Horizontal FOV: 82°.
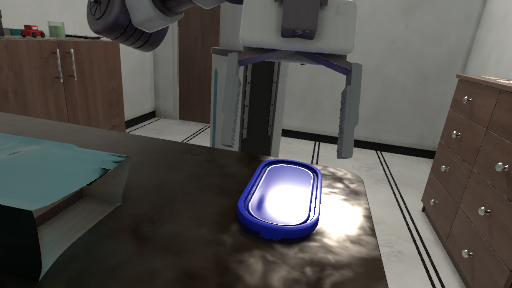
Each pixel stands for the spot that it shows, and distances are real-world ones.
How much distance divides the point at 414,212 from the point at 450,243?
45.2cm

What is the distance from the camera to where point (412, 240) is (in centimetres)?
158.1

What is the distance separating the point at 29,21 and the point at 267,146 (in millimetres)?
1924

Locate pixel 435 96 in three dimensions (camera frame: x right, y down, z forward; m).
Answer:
(1.626, -0.430, 2.661)

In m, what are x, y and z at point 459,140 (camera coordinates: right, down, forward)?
(1.030, -0.018, 1.488)

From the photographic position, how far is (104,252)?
26.1 cm

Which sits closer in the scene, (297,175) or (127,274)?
(127,274)

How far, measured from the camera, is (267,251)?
28.0cm

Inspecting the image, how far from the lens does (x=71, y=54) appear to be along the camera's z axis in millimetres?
1625

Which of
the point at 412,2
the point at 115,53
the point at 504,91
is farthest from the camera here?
the point at 412,2

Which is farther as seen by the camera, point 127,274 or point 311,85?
point 311,85

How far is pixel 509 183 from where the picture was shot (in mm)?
1065

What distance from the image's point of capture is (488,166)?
1.208m

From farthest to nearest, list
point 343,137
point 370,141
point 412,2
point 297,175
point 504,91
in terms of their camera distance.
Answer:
1. point 370,141
2. point 412,2
3. point 504,91
4. point 297,175
5. point 343,137

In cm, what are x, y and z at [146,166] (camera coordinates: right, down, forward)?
(-16.1, 3.3, 43.2)

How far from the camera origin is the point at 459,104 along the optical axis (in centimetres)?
154.9

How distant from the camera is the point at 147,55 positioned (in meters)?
3.090

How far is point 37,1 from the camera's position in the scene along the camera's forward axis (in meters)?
1.872

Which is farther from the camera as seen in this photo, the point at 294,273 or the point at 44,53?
the point at 44,53

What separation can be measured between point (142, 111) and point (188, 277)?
3.173 metres

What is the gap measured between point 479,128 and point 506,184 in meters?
0.335

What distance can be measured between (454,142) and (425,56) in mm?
1369

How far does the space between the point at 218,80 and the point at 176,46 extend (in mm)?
2612
